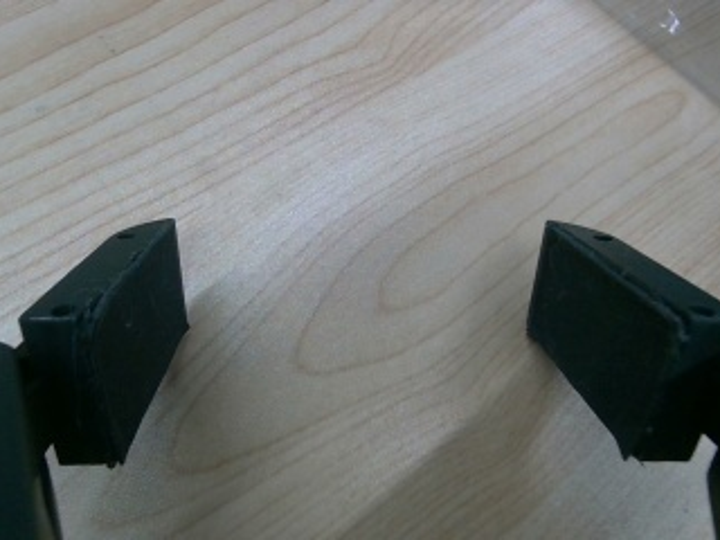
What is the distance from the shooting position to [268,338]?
101mm

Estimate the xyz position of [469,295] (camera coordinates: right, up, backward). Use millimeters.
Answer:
(24, -6, -108)

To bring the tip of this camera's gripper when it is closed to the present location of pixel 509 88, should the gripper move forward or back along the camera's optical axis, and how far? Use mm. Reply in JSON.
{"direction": "forward", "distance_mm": 27}

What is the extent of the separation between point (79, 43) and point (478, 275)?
0.124 meters

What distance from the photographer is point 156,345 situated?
8.1cm

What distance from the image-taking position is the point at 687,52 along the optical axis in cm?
14.5

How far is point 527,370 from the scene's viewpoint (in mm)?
102

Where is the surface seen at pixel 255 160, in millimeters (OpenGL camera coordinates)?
(-26, 27, -119)

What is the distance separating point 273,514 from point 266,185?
2.79 inches

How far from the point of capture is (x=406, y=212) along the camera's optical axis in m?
0.116

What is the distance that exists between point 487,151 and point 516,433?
6.8cm

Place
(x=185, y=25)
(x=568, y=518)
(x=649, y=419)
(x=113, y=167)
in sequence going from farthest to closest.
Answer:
(x=185, y=25) > (x=113, y=167) > (x=568, y=518) > (x=649, y=419)

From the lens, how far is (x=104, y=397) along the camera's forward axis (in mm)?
65

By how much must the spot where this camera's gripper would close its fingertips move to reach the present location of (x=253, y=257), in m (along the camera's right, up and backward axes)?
(-0.022, -0.002, -0.001)

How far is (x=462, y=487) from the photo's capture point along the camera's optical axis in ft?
0.300

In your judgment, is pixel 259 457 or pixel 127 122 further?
pixel 127 122

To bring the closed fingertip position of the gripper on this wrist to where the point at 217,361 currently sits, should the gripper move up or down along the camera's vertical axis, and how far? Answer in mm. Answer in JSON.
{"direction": "down", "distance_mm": 23}

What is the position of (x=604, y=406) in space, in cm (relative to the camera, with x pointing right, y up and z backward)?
(3.8, -2.1, -7.8)

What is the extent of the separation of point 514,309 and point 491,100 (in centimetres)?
5.9

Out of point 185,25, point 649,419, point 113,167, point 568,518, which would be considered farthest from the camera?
point 185,25

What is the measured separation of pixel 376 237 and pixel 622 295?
0.175ft

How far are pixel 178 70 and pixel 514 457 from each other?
4.88 inches

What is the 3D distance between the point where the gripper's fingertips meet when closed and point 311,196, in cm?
1.8

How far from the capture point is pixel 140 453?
0.090 meters

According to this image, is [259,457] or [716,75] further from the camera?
[716,75]

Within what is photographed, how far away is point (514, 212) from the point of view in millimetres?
118
